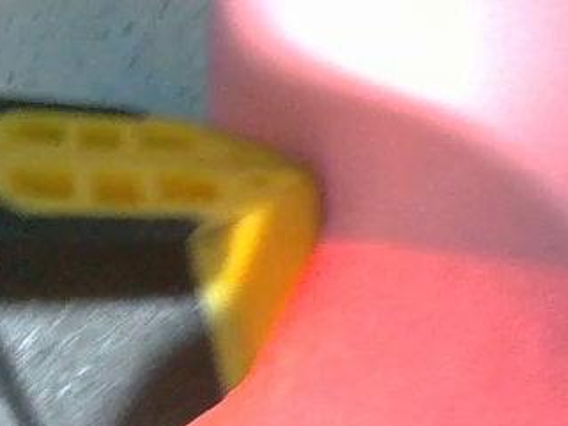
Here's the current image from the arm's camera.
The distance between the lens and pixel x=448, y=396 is 125 millimeters.
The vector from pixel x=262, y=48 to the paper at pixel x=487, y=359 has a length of 77 millimeters.
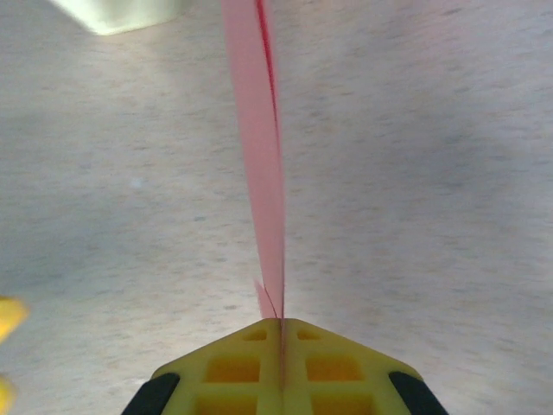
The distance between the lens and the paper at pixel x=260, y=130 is 279 millimeters.
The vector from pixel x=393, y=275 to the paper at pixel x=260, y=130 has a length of 153 millimeters.
